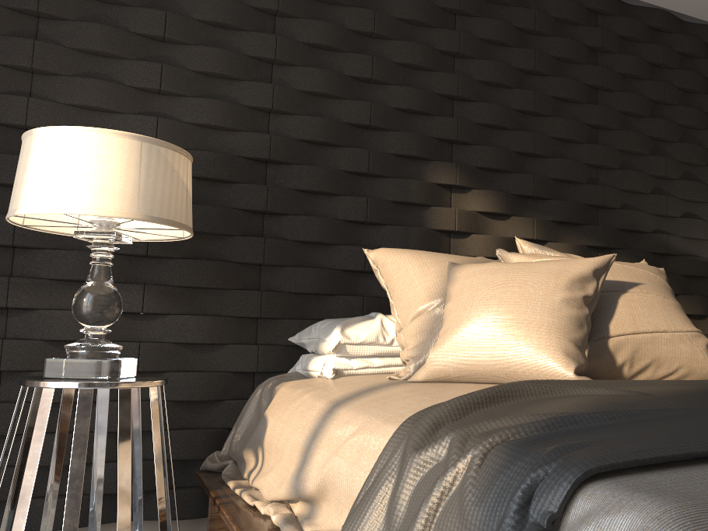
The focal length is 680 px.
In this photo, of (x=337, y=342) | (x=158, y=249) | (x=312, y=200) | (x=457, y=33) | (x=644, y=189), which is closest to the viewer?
(x=337, y=342)

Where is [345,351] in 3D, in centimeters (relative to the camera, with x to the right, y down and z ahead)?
(-3, 27, 221)

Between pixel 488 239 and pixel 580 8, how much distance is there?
129 centimetres

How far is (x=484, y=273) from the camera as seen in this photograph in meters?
1.92

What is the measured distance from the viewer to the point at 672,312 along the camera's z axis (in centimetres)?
195

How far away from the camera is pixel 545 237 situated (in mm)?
3043

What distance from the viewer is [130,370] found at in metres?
1.98

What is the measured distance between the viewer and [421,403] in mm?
1527

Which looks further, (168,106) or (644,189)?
(644,189)

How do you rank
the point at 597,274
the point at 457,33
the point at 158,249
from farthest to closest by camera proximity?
the point at 457,33 > the point at 158,249 > the point at 597,274

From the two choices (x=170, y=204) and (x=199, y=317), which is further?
(x=199, y=317)

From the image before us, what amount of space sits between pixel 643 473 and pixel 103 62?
7.62 ft

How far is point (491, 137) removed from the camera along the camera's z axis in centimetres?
302

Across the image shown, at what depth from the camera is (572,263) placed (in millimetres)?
1852

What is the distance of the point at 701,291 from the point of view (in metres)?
3.35

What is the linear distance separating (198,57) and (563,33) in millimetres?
1734

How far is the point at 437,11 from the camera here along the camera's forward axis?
2968 millimetres

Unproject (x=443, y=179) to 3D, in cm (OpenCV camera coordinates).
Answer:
(38, -37, 289)

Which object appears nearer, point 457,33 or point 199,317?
point 199,317

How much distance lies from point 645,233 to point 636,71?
2.71 ft

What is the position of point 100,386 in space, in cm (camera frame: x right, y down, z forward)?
(-62, 30, 178)

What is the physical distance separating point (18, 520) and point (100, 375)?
367 millimetres

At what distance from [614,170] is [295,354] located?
179 cm
